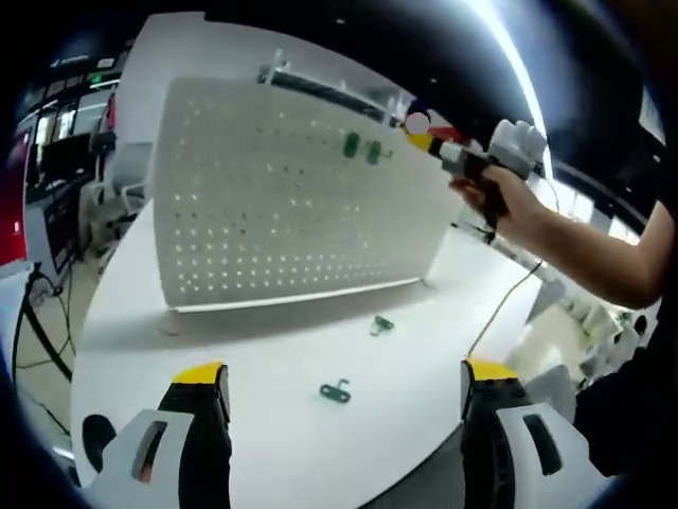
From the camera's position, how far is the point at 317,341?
0.369 m

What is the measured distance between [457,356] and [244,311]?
44.2cm

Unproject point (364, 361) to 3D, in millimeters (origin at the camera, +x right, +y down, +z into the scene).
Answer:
(39, 172, 355)

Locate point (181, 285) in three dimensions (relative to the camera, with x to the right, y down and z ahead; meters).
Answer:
(-0.262, 0.042, 0.299)

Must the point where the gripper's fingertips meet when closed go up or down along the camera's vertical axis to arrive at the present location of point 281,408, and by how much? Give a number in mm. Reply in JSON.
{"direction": "down", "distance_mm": 144}

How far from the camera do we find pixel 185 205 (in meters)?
0.249

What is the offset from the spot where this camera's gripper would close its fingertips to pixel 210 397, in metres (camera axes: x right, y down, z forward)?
(-0.051, 0.006, -0.057)

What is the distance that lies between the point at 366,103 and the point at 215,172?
261.4 cm

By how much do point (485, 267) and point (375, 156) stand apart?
3.441 ft

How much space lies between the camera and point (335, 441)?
0.705ft

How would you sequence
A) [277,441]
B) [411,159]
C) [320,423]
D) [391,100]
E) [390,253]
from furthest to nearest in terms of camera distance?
[391,100], [390,253], [411,159], [320,423], [277,441]

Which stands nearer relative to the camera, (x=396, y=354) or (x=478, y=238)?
(x=396, y=354)

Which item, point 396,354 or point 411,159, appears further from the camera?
point 411,159

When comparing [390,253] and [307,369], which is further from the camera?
[390,253]

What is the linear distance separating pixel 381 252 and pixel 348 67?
10.136 feet

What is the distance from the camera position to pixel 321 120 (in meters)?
0.290

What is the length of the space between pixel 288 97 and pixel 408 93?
3.842 meters

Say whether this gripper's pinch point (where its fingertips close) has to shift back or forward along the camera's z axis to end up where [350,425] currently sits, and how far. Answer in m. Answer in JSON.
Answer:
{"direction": "forward", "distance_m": 0.116}

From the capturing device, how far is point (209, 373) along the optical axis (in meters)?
0.084

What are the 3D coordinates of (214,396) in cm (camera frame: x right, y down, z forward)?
(-5.3, 5.6, 6.9)

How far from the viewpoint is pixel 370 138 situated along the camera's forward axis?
349 mm

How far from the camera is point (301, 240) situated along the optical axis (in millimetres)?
387

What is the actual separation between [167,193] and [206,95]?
0.138 m

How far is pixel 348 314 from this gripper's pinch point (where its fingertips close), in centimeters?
34.2

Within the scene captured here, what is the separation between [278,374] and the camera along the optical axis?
287mm

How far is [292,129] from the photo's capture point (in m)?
0.278

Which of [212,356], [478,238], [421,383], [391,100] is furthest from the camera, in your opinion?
[391,100]
